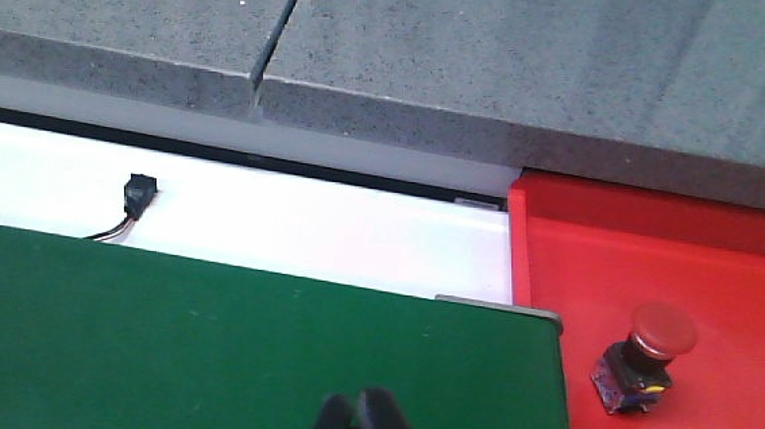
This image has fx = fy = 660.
- Camera distance of the red button seen at (x=665, y=327)? Report lengths in millimetres.
- Around 398 mm.
- Could you tell me whether the red button seen at (x=665, y=327) would fit into a gap 20 mm wide?
- No.
- How far back from the lens is the red tray seen at (x=599, y=248)? Report lengths in millimetres.
- The camera is 554 mm from the red tray seen at (x=599, y=248).
